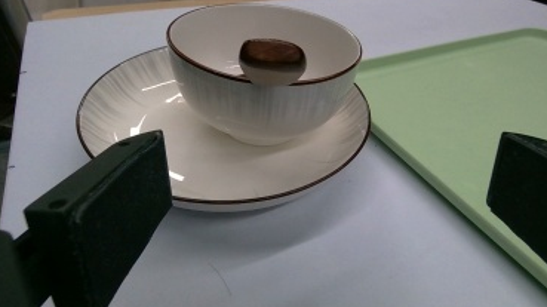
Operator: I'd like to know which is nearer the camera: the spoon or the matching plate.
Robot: spoon
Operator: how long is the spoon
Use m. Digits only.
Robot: 0.029
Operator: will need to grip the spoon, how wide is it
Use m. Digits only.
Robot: 0.020
